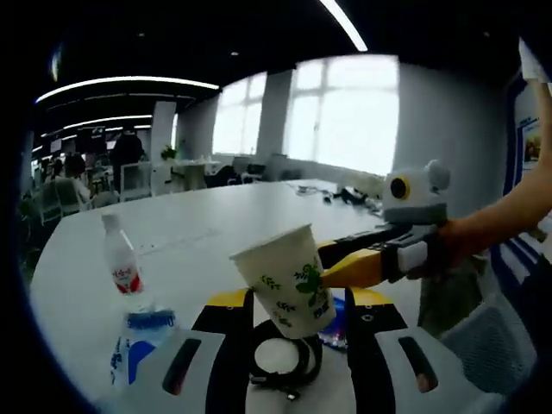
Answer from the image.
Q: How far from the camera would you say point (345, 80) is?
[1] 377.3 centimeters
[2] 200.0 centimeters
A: [2] 200.0 centimeters
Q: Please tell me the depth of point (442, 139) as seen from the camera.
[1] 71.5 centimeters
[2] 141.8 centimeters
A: [2] 141.8 centimeters
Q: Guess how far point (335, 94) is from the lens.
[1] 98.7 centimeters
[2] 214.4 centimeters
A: [2] 214.4 centimeters
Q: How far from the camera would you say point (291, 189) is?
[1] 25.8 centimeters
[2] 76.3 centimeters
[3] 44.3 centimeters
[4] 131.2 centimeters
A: [4] 131.2 centimeters
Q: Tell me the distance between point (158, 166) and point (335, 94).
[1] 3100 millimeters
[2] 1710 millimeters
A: [1] 3100 millimeters
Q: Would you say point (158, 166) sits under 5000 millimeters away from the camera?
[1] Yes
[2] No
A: [1] Yes
